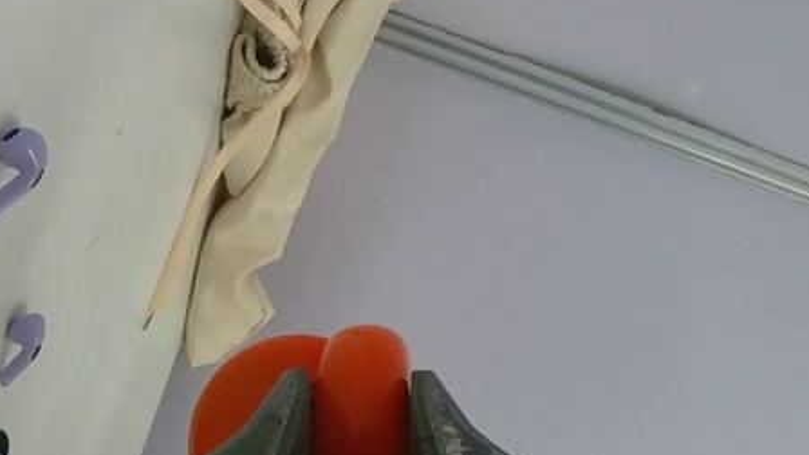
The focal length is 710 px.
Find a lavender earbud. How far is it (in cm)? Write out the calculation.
Location: (20, 148)
Endpoints: (7, 209), (28, 128)
Apparent size = √((28 − 7)² + (209 − 128)²) = 84 px
Real size ≈ 2.8 cm
Depth = focal length × real size ÷ apparent size = 710 × 2.8 ÷ 84 = 23.7 cm
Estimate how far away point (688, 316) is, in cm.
82.9
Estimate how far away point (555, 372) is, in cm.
80.8
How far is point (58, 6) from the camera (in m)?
0.240
